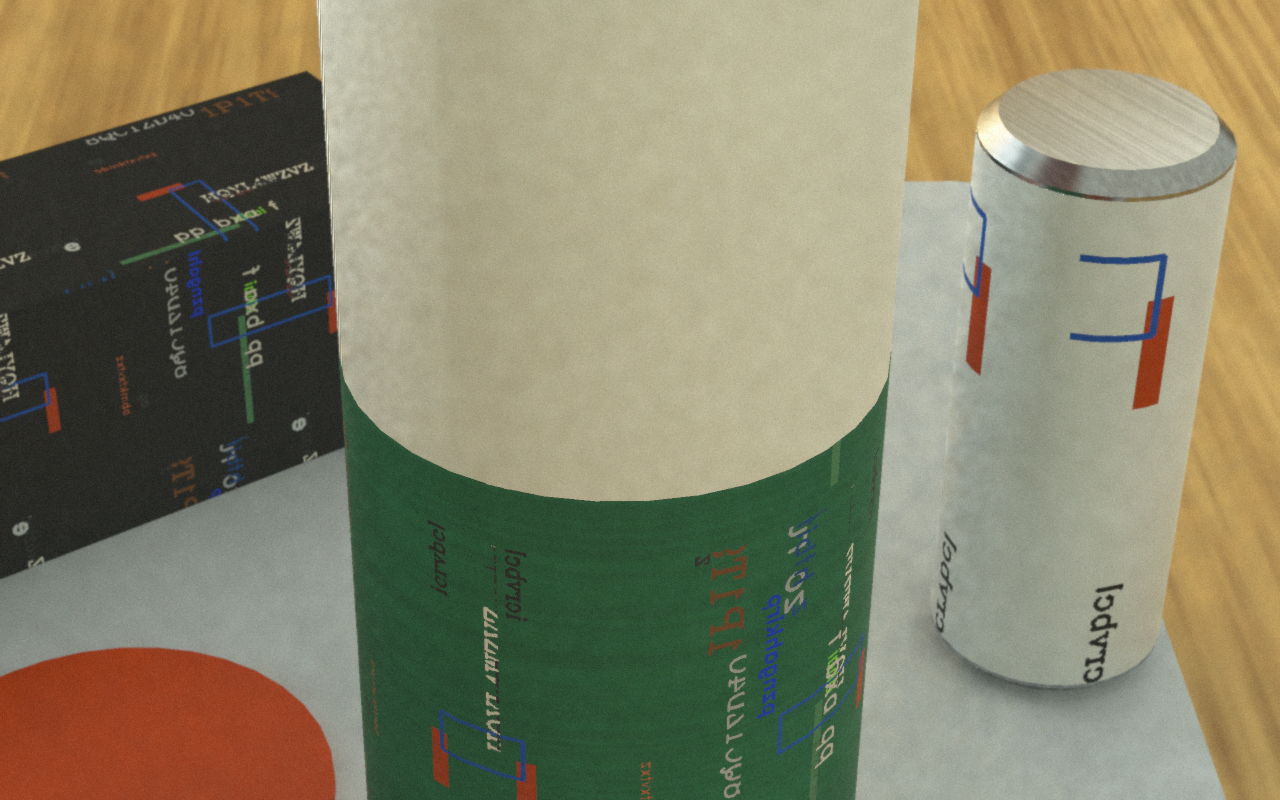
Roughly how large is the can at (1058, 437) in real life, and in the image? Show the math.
Real size ~ 13.9 cm
Edge pixels: (1019, 685), (1118, 71)
Size in the image = sqrt((1118 - 1019)**2 + (685 - 71)**2) = 622 px
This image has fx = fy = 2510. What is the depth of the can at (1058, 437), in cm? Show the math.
Depth = focal length * real size / size in the image = 2510 * 13.9 / 622 = 56.1 cm
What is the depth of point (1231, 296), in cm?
71.8
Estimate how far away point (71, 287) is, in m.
0.574
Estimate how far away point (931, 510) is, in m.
0.628
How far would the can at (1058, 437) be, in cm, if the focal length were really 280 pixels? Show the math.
Depth = focal length * real size / size in the image = 280 * 13.9 / 622 = 6.3 cm
